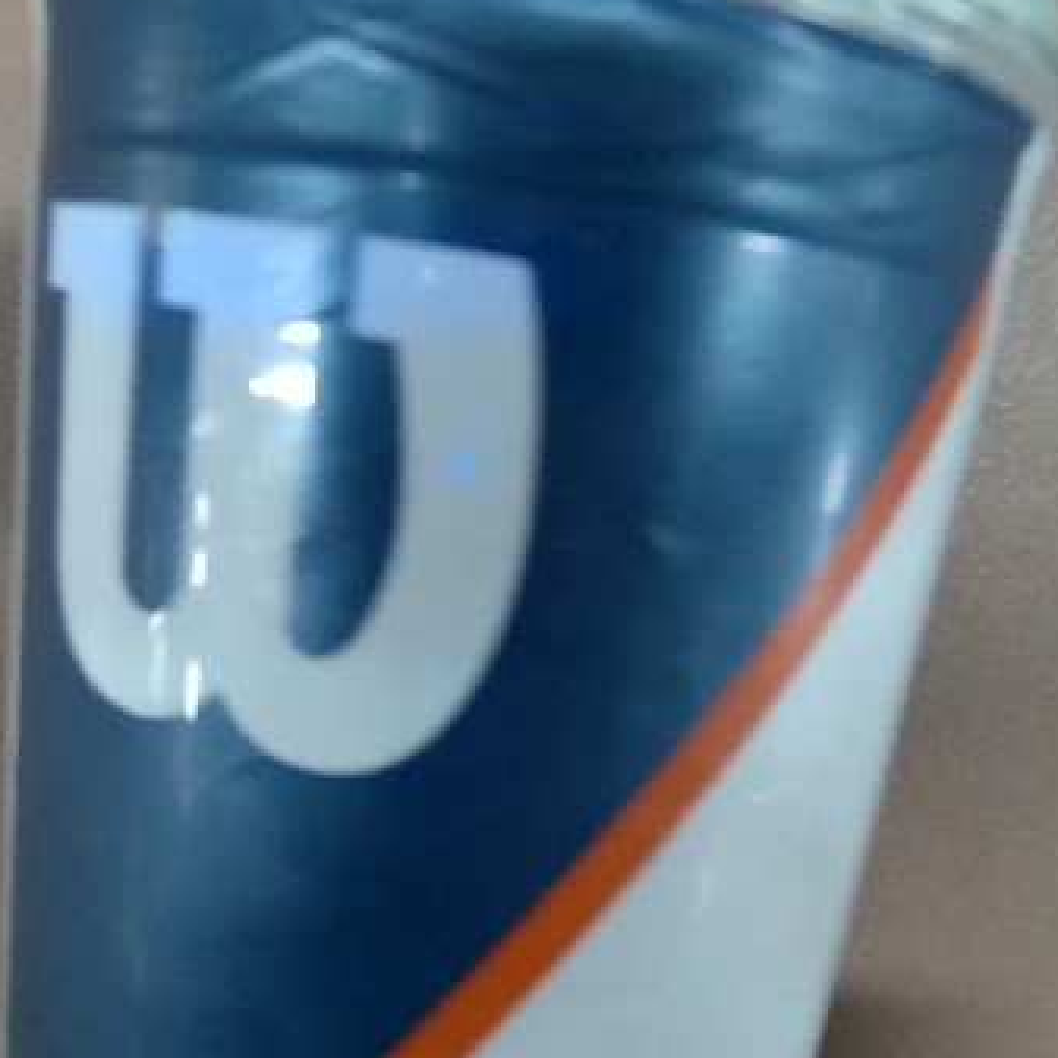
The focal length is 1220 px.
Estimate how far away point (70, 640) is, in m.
0.088
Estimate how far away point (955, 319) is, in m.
0.085
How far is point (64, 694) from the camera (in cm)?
9.0
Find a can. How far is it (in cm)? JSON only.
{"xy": [514, 313], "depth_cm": 7.4}
